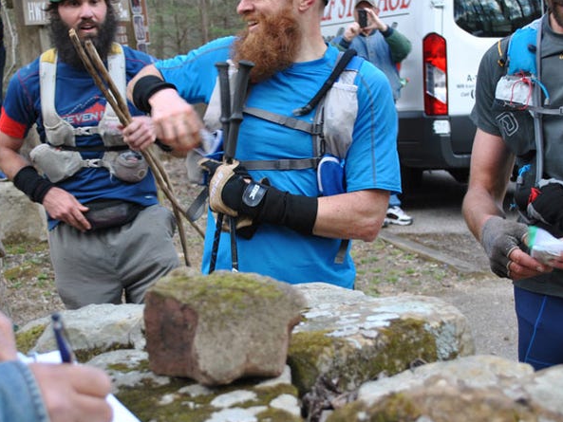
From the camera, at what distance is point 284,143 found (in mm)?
2996

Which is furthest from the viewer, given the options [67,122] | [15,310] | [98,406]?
[15,310]

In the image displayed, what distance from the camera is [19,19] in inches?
252

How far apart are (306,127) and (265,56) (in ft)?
1.08

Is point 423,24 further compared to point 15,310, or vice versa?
point 423,24

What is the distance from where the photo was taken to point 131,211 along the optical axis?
155 inches

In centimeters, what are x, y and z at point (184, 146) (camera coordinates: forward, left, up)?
(260, 33, 22)

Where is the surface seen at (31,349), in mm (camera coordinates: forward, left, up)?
(2194, 714, -397)

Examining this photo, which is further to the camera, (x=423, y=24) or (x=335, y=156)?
(x=423, y=24)

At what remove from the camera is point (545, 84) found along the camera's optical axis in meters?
2.62

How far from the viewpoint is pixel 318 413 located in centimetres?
164

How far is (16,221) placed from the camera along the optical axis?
692cm

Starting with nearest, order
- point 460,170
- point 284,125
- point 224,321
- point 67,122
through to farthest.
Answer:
point 224,321 → point 284,125 → point 67,122 → point 460,170

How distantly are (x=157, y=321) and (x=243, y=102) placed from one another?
1461 millimetres

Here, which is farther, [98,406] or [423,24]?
[423,24]

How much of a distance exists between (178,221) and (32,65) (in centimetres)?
112

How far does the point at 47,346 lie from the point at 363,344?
87 centimetres

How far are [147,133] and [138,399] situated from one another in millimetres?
1343

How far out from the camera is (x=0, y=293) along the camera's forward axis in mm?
4943

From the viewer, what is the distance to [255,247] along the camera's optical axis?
9.89 feet

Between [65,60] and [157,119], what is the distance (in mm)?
1553

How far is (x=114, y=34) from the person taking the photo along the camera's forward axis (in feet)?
13.7

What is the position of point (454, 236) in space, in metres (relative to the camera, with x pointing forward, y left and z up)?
(7.76, -1.70, -0.25)
